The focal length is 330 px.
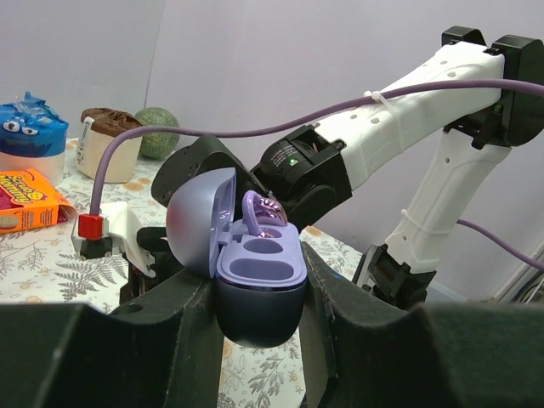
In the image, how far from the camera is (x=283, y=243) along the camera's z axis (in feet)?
0.38

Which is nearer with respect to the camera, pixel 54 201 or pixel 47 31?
pixel 54 201

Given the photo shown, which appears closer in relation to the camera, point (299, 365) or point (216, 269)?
point (216, 269)

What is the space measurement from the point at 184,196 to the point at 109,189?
611 mm

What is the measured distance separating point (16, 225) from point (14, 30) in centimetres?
39.9

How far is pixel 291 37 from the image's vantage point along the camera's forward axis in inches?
29.64

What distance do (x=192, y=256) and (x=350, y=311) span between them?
4.8 cm

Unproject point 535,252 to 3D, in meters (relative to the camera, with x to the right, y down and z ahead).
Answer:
(0.547, 0.091, 0.668)

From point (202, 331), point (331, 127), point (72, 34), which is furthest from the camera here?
point (72, 34)

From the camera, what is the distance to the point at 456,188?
405 millimetres

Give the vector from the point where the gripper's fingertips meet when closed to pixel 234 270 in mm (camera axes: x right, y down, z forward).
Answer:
(-8, 1, -50)

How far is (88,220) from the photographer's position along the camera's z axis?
25.7 centimetres

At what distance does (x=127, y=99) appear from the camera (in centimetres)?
90.8

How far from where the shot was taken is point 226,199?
0.12 metres

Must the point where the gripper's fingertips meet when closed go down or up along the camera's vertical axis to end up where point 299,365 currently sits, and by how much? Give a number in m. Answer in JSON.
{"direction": "down", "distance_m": 0.191}

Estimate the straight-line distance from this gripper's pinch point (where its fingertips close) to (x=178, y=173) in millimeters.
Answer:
139

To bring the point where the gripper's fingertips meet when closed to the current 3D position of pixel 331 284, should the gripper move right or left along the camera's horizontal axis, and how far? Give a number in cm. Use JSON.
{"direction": "right", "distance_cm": 2.0}

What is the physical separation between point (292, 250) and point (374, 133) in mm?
221

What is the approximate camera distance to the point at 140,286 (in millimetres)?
297

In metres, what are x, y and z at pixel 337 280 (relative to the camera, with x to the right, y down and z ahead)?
(0.021, 0.021, 0.096)

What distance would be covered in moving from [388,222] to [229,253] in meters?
0.75

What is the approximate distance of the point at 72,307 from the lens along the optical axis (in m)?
0.04

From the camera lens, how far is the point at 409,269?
0.46 metres

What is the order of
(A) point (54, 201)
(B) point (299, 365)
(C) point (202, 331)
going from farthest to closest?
(A) point (54, 201)
(B) point (299, 365)
(C) point (202, 331)

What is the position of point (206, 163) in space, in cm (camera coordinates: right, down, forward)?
(-4.5, -3.3, 25.7)

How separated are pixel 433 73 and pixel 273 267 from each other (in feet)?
0.99

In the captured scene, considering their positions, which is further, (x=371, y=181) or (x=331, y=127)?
(x=371, y=181)
